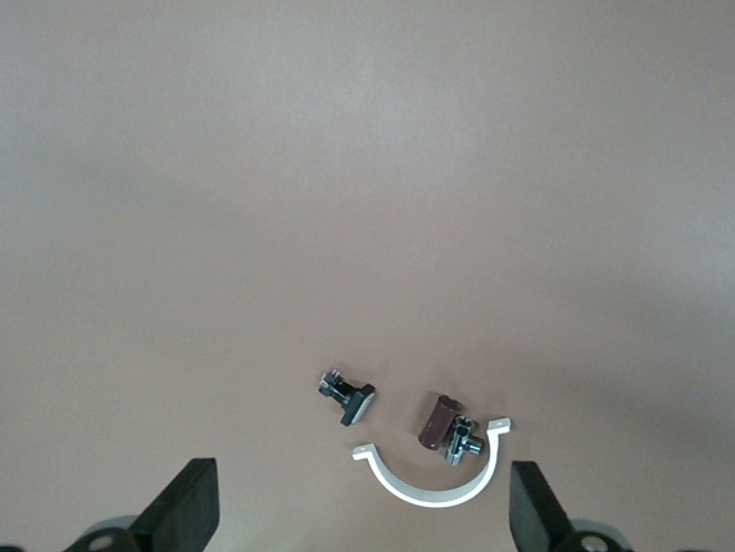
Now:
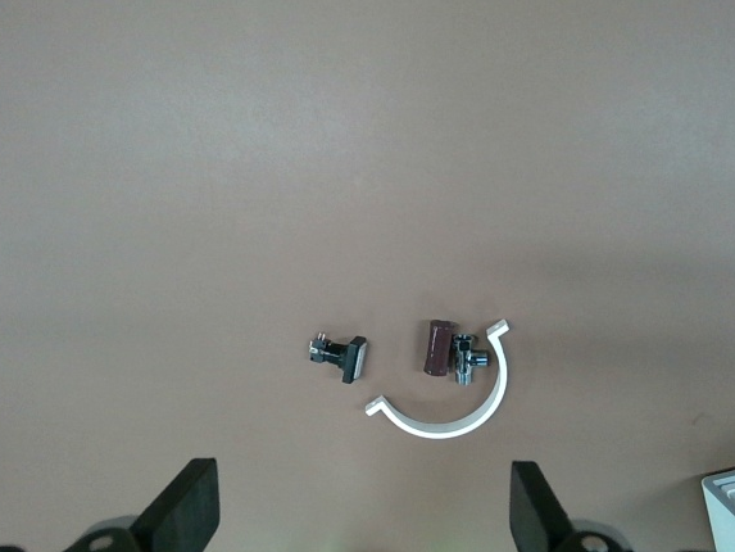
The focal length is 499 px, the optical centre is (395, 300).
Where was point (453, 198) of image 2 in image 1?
[499, 292]
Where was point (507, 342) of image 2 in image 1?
[504, 440]
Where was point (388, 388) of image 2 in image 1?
[380, 439]
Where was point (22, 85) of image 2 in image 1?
[145, 62]
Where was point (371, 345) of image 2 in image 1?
[378, 397]
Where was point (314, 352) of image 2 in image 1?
[324, 386]
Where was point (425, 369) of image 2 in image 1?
[420, 436]
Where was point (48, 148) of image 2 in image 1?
[148, 123]
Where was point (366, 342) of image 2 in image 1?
[374, 392]
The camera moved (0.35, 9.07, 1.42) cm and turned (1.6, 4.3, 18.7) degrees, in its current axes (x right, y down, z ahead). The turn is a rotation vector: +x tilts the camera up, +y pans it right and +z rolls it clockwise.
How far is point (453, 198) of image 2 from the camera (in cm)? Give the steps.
Same point in image 1: (499, 292)
Lens distortion: small
Without the rotation = (499, 292) rotated by (-1.6, -4.3, -18.7) degrees = (455, 279)
Parallax in y = 279 - 198 = 81 px
Pixels from centre = 279 - 300 = -21 px
Depth = (focal length * move down - pixels from centre * move ahead) / parallax = (499 * 9.07 - (-21) * 1.42) / 81 = (4525.93 - (-29.82)) / 81 = 4555.75 / 81 = 56.2 cm
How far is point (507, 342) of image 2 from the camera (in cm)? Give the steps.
Same point in image 1: (504, 440)
Lens distortion: small
Without the rotation = (504, 440) rotated by (-1.6, -4.3, -18.7) degrees = (507, 416)
Parallax in y = 416 - 342 = 74 px
Pixels from centre = 416 - 300 = 116 px
Depth = (focal length * move down - pixels from centre * move ahead) / parallax = (499 * 9.07 - 116 * 1.42) / 74 = (4525.93 - 164.72) / 74 = 4361.21 / 74 = 58.9 cm
